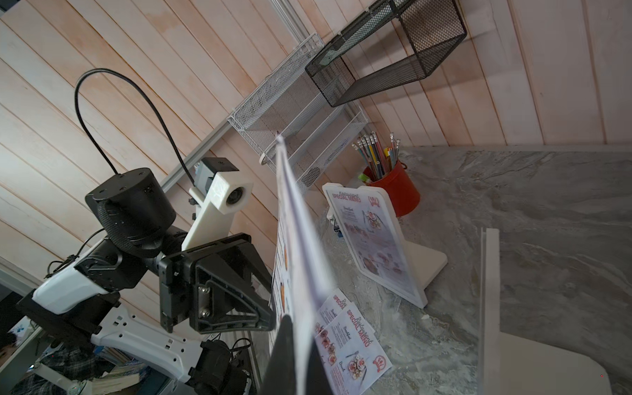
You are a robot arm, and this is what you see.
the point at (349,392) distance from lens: 408mm
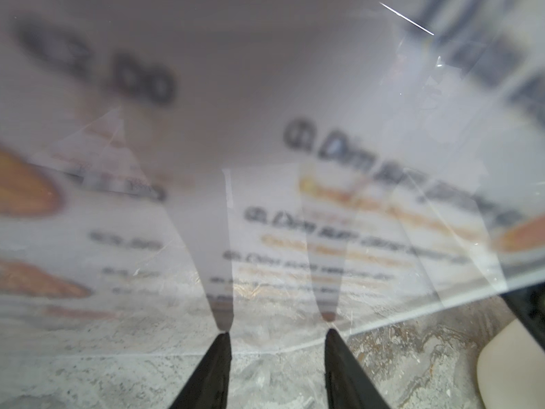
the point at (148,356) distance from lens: 144mm
